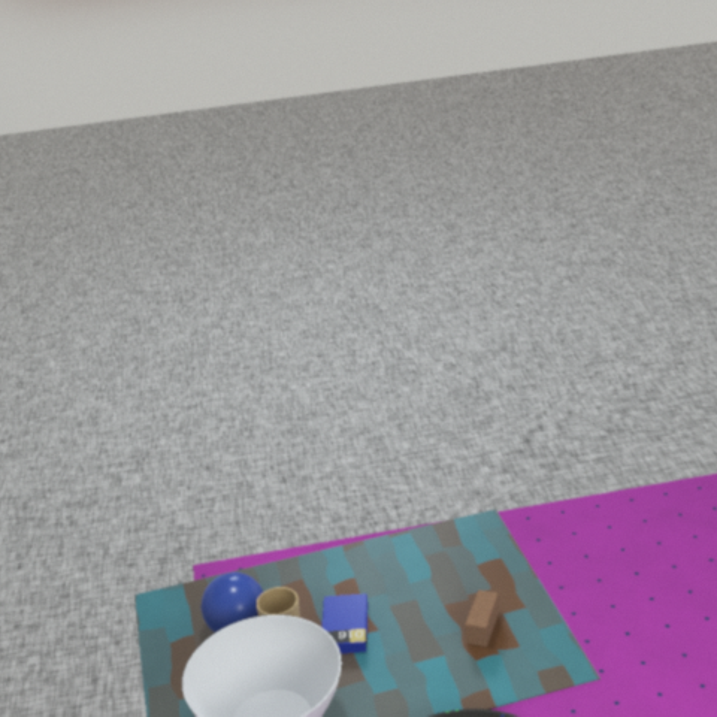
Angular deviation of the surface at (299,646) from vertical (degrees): 26
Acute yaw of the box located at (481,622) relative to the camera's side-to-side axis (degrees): 70
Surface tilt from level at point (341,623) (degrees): 0
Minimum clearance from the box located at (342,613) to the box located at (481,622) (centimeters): 10.1
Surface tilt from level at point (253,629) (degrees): 72
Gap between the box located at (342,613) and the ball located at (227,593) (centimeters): 6.0
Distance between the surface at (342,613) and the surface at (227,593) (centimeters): 12.3
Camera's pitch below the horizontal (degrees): 28
